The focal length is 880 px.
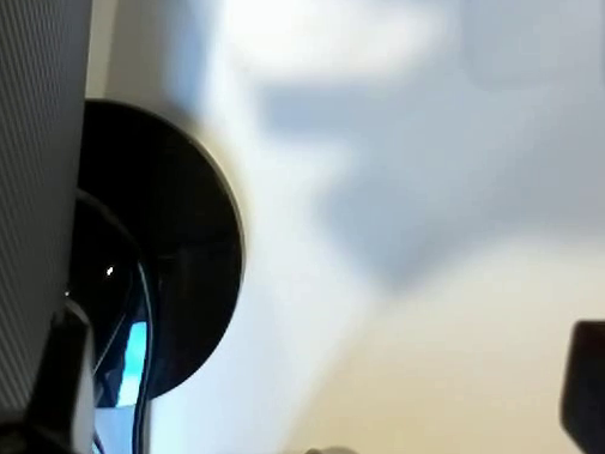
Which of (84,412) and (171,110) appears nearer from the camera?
(84,412)

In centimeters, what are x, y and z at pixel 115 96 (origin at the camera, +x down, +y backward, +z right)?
(-8.0, -52.8, -11.4)

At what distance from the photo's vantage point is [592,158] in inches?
21.86

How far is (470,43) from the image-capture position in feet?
1.743

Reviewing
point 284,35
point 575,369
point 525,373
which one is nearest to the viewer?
point 575,369

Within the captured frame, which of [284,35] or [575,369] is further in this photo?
[284,35]

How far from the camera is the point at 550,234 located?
567 mm

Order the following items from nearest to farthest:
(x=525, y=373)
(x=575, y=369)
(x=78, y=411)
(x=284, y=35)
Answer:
(x=78, y=411) → (x=575, y=369) → (x=284, y=35) → (x=525, y=373)

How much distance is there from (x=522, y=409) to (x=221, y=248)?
0.745 feet

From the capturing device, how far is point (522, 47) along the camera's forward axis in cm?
53.3

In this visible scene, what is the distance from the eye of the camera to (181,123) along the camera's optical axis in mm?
535

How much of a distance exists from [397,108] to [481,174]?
0.065 meters

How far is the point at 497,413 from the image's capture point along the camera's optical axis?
1.973ft

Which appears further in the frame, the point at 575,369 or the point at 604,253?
the point at 604,253

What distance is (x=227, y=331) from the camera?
0.575 meters

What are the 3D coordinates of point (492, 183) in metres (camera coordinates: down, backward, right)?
(-0.026, -0.557, 0.112)

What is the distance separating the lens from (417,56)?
531mm

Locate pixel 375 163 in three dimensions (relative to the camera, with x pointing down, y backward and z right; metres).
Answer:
(-0.038, -0.549, 0.042)

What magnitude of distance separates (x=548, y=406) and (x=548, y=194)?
0.470 ft

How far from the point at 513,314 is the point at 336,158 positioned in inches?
5.98

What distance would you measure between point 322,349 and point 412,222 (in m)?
0.101

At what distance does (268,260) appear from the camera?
564mm
